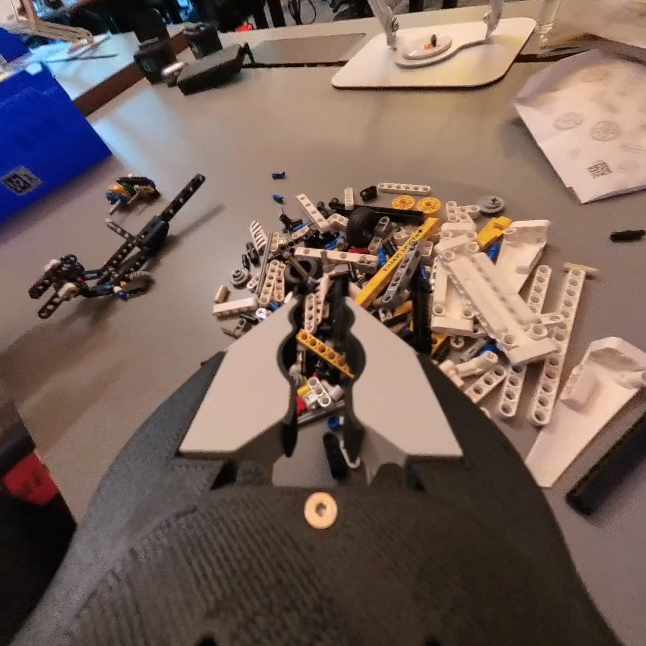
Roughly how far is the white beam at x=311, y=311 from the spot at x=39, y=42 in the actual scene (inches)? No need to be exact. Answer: 99 in
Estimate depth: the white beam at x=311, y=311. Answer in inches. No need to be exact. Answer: 8 in
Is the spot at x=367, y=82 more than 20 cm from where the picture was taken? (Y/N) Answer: Y
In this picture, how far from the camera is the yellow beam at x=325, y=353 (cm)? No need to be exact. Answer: 17 cm
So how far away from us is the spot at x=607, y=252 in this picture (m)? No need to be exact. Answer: 0.18 m
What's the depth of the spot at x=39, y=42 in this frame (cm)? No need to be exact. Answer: 147 cm
